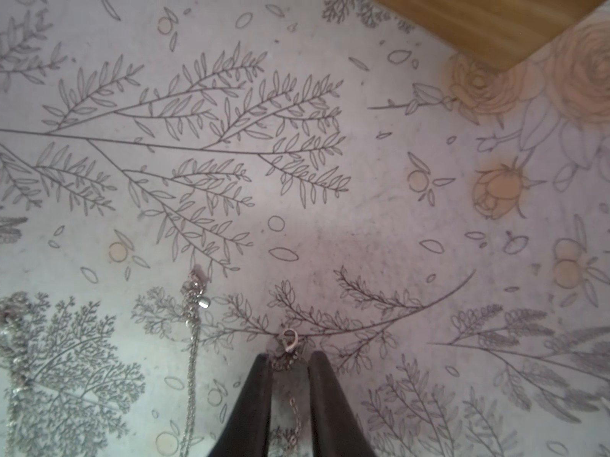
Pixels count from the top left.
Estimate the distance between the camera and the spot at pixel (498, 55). 9.6 cm
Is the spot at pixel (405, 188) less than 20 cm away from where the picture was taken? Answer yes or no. yes
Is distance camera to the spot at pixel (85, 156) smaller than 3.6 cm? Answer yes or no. no
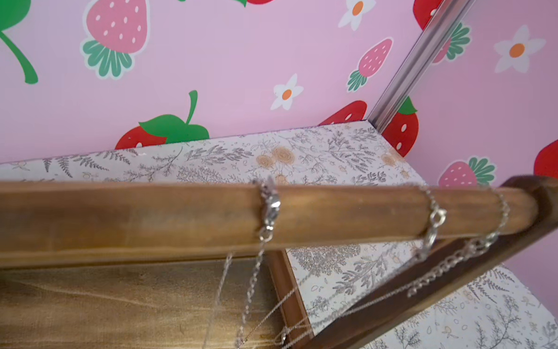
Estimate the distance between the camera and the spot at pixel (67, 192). 6.2 cm
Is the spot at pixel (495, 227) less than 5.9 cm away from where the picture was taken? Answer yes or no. no
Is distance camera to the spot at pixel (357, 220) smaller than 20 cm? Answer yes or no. yes
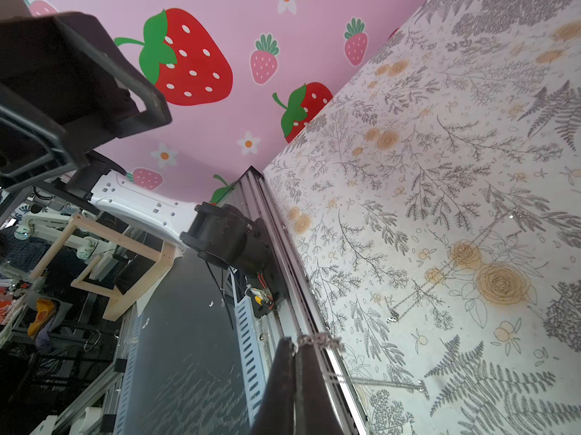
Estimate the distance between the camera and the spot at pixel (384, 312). 29.0 cm
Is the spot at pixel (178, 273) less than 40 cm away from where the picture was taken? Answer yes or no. no
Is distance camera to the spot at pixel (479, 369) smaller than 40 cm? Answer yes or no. yes
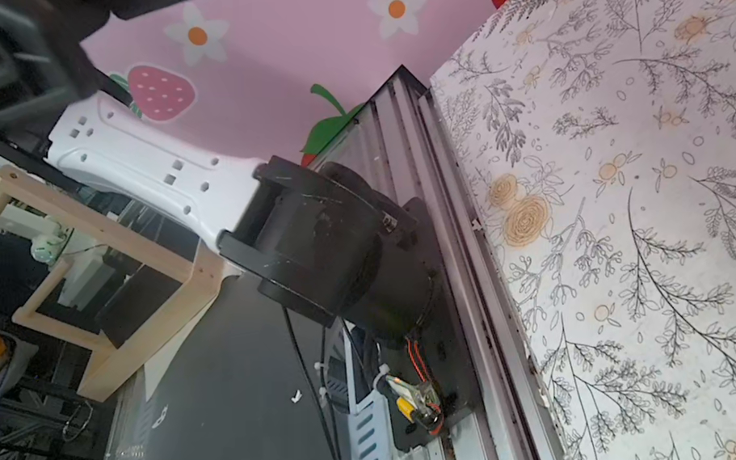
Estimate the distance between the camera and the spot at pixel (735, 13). 32.0 cm
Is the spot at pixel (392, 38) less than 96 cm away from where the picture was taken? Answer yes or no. yes
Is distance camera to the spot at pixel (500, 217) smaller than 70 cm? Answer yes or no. yes
